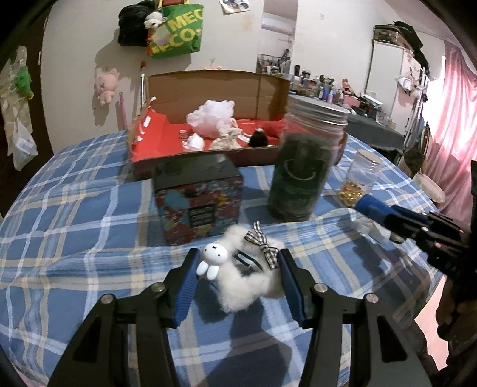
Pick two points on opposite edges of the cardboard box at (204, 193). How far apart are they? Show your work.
True span ≈ 6.6 cm
Endpoints: (157, 204), (242, 186)
Span in the image = √((242 - 157)² + (204 - 186)²) = 87 px
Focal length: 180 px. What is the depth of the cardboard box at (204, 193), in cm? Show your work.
Distance from the camera = focal length · true span / span in the image = 180 · 6.6 / 87 = 13.7 cm
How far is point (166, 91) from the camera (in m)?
0.35
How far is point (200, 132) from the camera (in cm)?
32.0
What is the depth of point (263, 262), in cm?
11.5
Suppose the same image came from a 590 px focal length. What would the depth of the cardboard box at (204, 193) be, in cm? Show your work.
Distance from the camera = focal length · true span / span in the image = 590 · 6.6 / 87 = 44.8 cm
